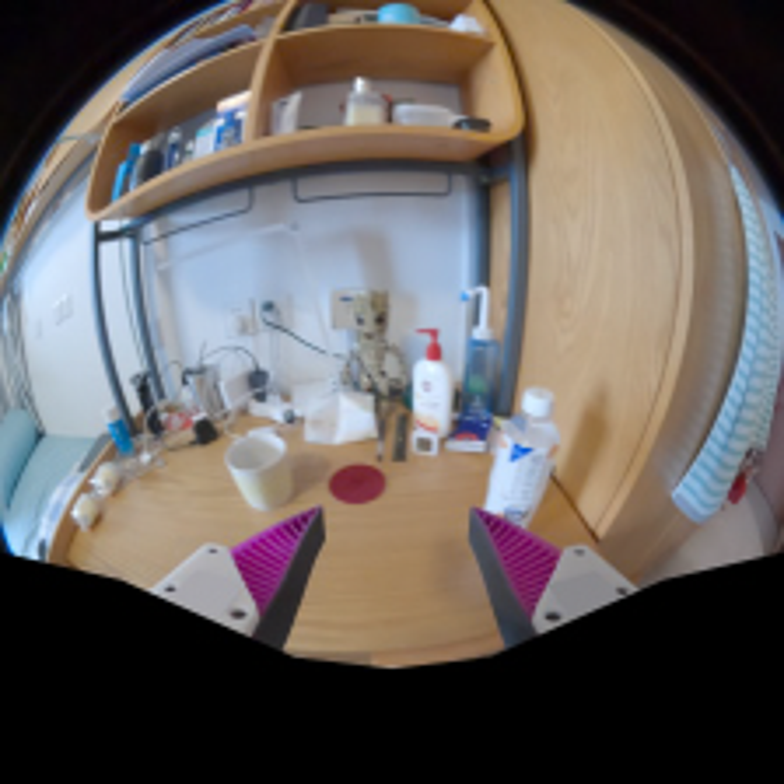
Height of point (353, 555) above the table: 0 centimeters
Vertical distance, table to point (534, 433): 18 centimeters
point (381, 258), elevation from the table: 30 centimeters
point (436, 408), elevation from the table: 6 centimeters
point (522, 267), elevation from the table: 30 centimeters
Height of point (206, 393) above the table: 8 centimeters
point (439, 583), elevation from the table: 0 centimeters
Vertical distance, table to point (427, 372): 13 centimeters
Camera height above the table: 33 centimeters
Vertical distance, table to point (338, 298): 22 centimeters
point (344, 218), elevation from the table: 40 centimeters
